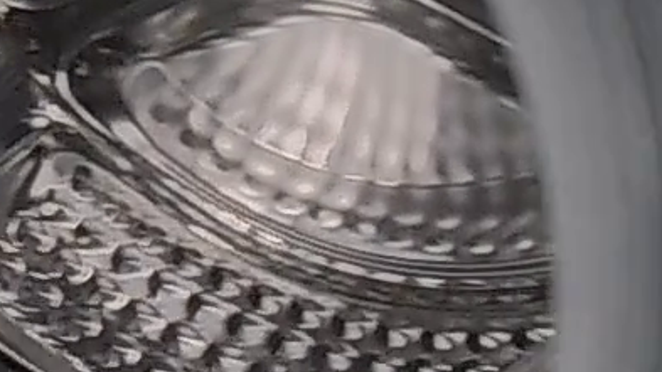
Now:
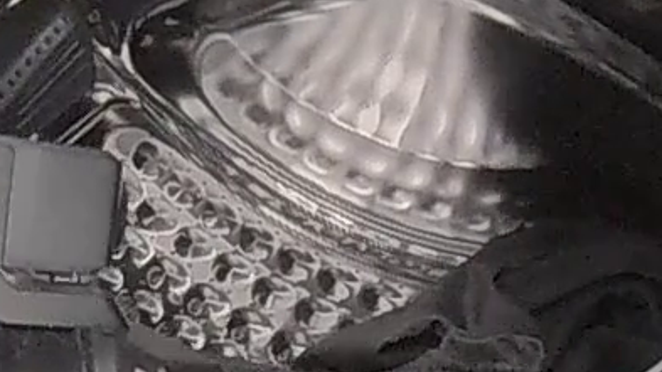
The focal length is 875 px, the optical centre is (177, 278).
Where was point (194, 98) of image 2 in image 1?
[128, 123]
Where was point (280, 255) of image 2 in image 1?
[211, 271]
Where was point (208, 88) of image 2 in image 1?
[141, 114]
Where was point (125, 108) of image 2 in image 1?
[61, 133]
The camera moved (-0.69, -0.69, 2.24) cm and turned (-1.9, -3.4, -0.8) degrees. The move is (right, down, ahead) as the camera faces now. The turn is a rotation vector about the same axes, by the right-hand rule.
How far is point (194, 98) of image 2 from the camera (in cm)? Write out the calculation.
In image 1: (128, 123)
Lens distortion: small
With the camera's turn undone = (128, 123) rotated by (1.9, 3.4, 0.8) degrees = (182, 93)
Disparity in x = 182 − 194 = -12 px
Pixels from centre = 182 − 177 = 5 px
Depth = (focal length × move right − pixels from centre × move ahead) / disparity = (875 × (-0.69) − 5 × 2.24) / (-12) = (-603.75 − 11.2) / (-12) = -614.95 / (-12) = 51.2 cm
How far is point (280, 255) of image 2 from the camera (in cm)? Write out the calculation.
In image 1: (211, 271)
Lens distortion: small
With the camera's turn undone = (211, 271) rotated by (1.9, 3.4, 0.8) degrees = (264, 243)
Disparity in x = 264 − 280 = -16 px
Pixels from centre = 264 − 177 = 87 px
Depth = (focal length × move right − pixels from centre × move ahead) / disparity = (875 × (-0.69) − 87 × 2.24) / (-16) = (-603.75 − 194.88) / (-16) = -798.63 / (-16) = 49.9 cm
